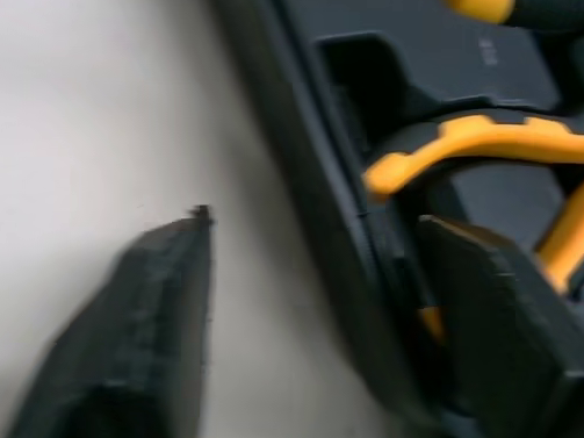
the spot at column 129, row 278 z distance from camera: 6.7 centimetres
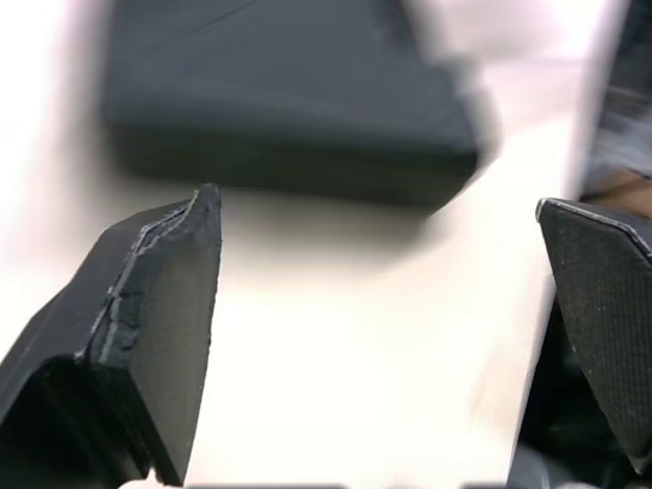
the spot at column 191, row 239 z distance from camera: 7.7 centimetres
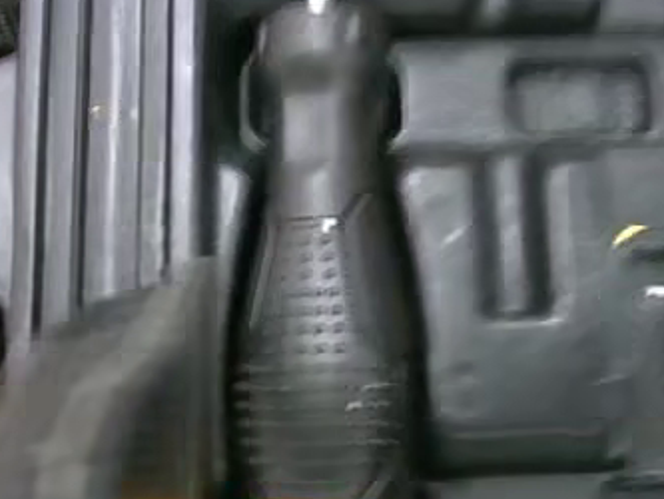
the spot at column 555, row 40 z distance from camera: 12.5 centimetres
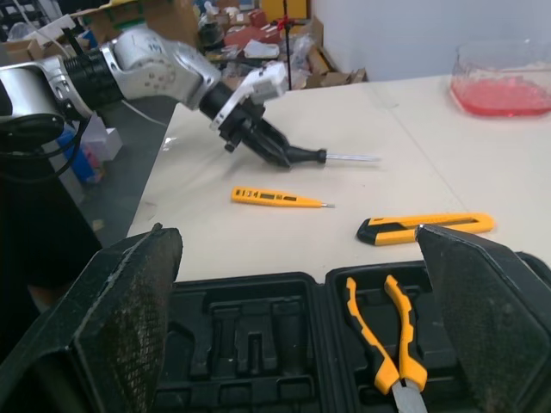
the spot at column 287, row 383 z distance from camera: 23.4 centimetres
